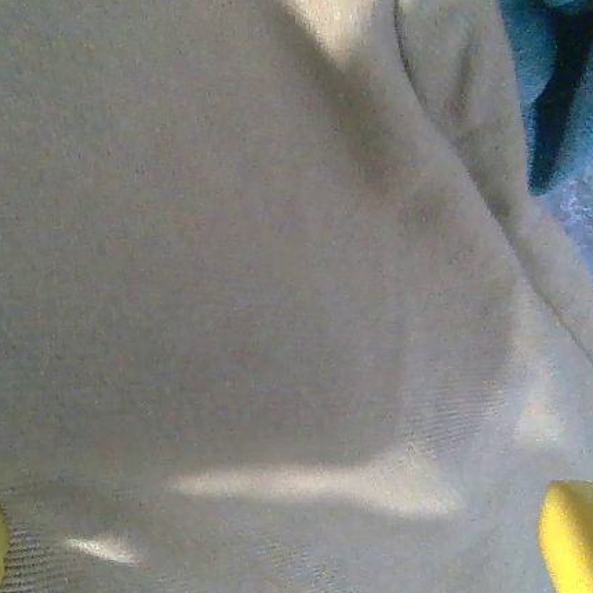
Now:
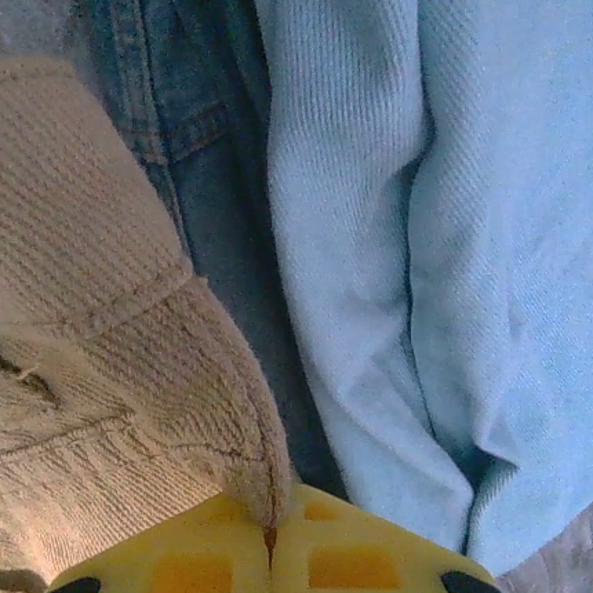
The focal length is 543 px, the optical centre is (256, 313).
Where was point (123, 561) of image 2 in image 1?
on the gripper
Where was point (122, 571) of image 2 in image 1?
on the gripper
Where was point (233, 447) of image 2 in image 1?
moved
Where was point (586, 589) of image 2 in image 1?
out of view
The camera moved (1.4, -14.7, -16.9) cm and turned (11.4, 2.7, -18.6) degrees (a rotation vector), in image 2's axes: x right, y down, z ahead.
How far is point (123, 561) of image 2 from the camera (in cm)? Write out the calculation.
In image 1: it moves with the camera, so can't triangulate
Estimated depth ≈ 6.7 cm
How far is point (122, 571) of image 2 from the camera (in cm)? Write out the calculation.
In image 1: it moves with the camera, so can't triangulate
Estimated depth ≈ 6.4 cm
